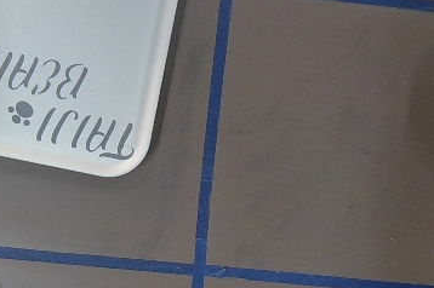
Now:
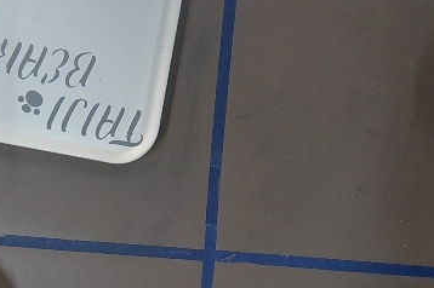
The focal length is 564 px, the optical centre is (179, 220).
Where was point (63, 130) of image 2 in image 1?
[53, 141]
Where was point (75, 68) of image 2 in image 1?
[66, 79]
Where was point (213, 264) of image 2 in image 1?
[203, 279]
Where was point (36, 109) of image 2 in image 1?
[26, 120]
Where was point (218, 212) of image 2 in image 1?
[209, 227]
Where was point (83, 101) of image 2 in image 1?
[73, 112]
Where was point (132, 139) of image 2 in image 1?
[123, 152]
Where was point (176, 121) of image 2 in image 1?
[168, 135]
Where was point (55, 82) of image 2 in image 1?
[45, 93]
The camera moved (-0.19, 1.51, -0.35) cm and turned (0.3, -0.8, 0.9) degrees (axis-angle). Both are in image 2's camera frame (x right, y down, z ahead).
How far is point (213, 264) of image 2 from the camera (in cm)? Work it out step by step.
In image 1: (203, 279)
Lens distortion: small
Without the rotation = (203, 279) rotated by (-0.3, 0.8, -0.9) degrees = (212, 282)
Shift in y = 282 - 264 = 18 px
Pixels from centre = 282 - 220 = 62 px
Depth = (focal length * move down - pixels from centre * move ahead) / shift = (564 * 1.51 - 62 * (-0.35)) / 18 = (851.64 - (-21.7)) / 18 = 873.34 / 18 = 48.5 cm
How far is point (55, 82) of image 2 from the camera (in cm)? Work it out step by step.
In image 1: (45, 93)
Lens distortion: small
Without the rotation = (45, 93) rotated by (-0.3, 0.8, -0.9) degrees = (51, 99)
Shift in y = 99 - 82 = 17 px
Pixels from centre = 99 - 220 = -121 px
Depth = (focal length * move down - pixels from centre * move ahead) / shift = (564 * 1.51 - (-121) * (-0.35)) / 17 = (851.64 - 42.35) / 17 = 809.29 / 17 = 47.6 cm
